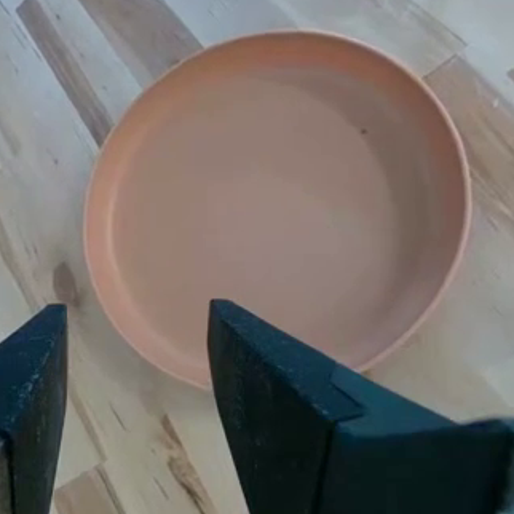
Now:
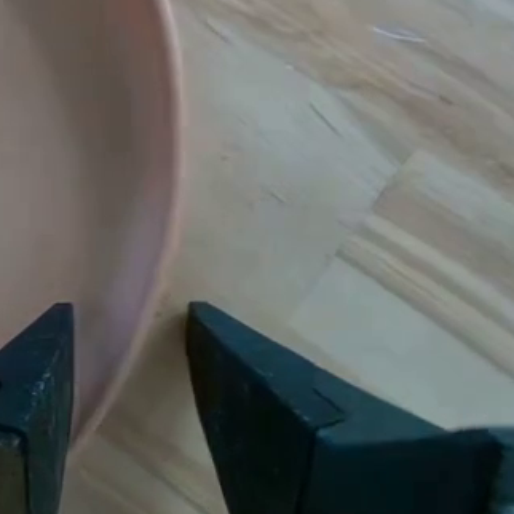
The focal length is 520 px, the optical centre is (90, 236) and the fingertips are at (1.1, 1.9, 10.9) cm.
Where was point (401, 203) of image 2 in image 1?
out of view
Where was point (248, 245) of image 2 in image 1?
[473, 332]
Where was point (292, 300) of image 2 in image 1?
[487, 364]
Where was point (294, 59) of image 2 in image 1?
out of view
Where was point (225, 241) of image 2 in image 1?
[460, 325]
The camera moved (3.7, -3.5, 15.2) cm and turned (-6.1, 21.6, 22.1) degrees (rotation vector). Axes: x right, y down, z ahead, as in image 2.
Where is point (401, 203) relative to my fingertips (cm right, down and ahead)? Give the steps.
Same point in image 1: out of view, so can't triangulate
Depth by eye ≈ 10.3 cm
Right of the camera = (x − centre x) × depth ÷ focal length = (401 − 90) × 10.3 ÷ 520 = 6.2 cm
Down from the camera = (y − centre y) × depth ÷ focal length = (203 − 236) × 10.3 ÷ 520 = -0.7 cm
From the fingertips = (right, down, depth) − fingertips = (6.2, -0.7, 10.3) − (1.1, 1.9, 10.9) = (5.1, -2.6, -0.6) cm
Would the fingertips close on that exact spot? no
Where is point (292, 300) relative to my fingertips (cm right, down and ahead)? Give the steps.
Same point in image 1: (487, 364)
Lens distortion: small
Corrected for the turn = (487, 364) rotated by (6.1, -21.6, -22.1) degrees = (244, 194)
Shift in y = 194 − 300 = -106 px
Pixels from centre = 194 − 236 = -42 px
Depth = (focal length × move down − pixels from centre × move ahead) ÷ shift = (520 × (-3.5) − (-42) × 15.2) ÷ (-106) = (-1820 − (-638.4)) ÷ (-106) = -1181.6 ÷ (-106) = 11.1 cm
Right of the camera = (x − centre x) × depth ÷ focal length = (292 − 90) × 11.1 ÷ 520 = 4.3 cm
Down from the camera = (y − centre y) × depth ÷ focal length = (300 − 236) × 11.1 ÷ 520 = 1.4 cm
From the fingertips = (right, down, depth) − fingertips = (4.3, 1.4, 11.1) − (1.1, 1.9, 10.9) = (3.2, -0.5, 0.2) cm
Would the fingertips close on that exact spot? maybe
